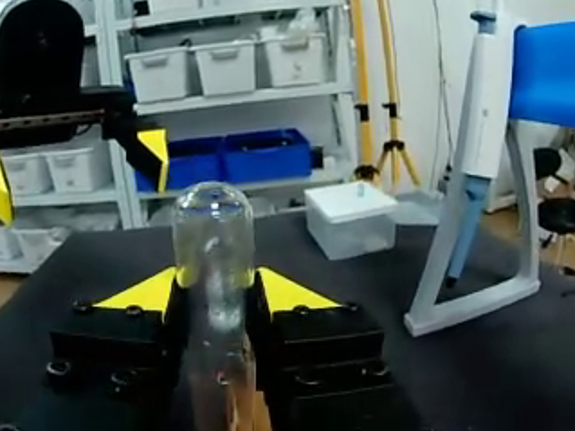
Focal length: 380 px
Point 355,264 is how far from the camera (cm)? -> 50.0cm
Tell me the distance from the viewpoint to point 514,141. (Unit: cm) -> 29.9cm
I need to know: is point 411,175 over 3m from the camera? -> no
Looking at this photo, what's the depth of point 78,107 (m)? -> 0.232m
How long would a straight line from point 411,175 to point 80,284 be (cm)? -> 188.8cm
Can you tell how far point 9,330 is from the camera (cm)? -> 34.7cm
